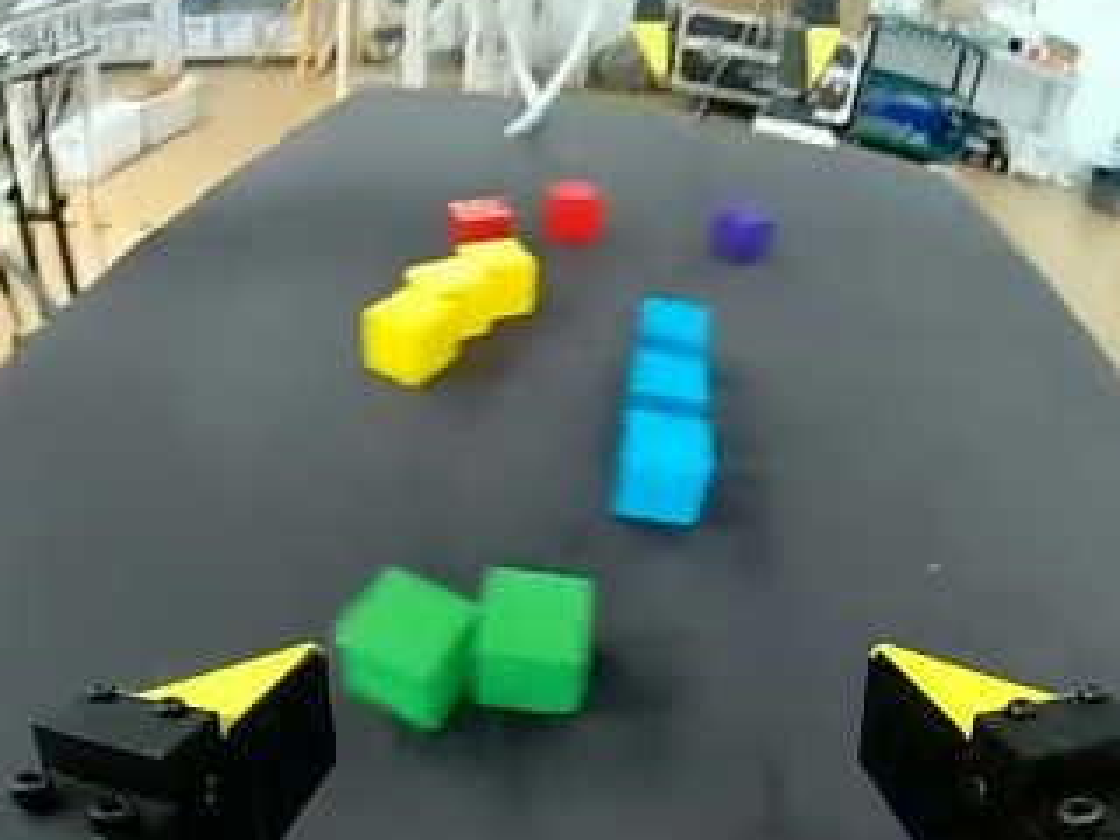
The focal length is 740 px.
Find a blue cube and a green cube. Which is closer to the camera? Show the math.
Blue cube: at (666, 456), depth ≈ 26.6 cm
Green cube: at (537, 617), depth ≈ 19.9 cm
Compare the depths: 19.9 < 26.6
Answer: green cube
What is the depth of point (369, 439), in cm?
29.3
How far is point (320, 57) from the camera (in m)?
3.817
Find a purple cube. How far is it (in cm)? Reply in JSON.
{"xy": [747, 229], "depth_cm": 46.7}
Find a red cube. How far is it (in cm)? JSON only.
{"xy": [575, 204], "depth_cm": 45.7}
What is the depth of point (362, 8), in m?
3.593
